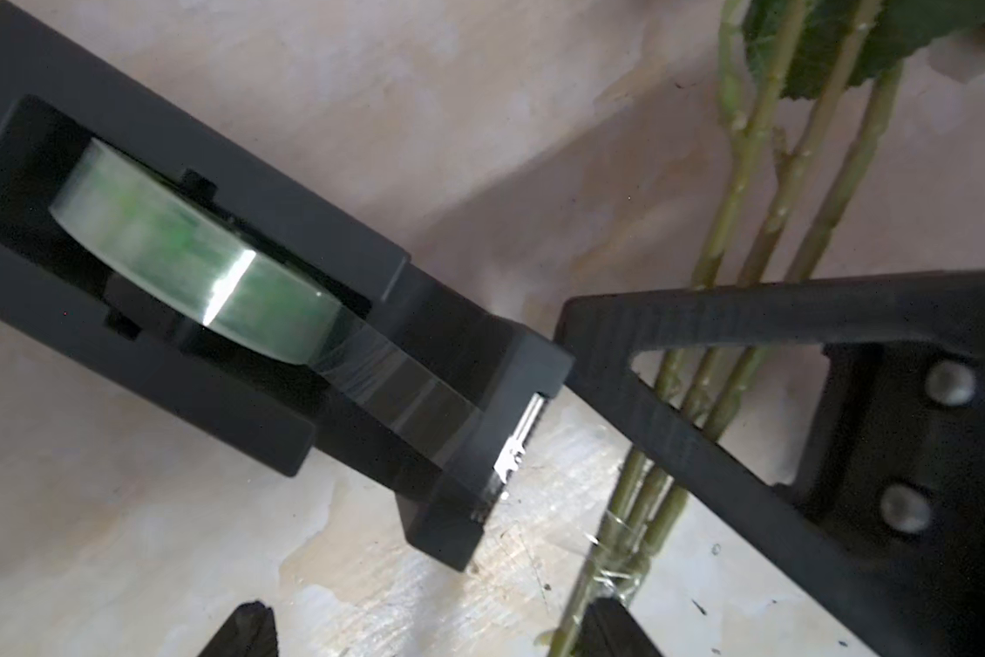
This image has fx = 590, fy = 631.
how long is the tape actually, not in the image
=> I'd say 0.08 m.
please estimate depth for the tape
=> I'd say 0.09 m.
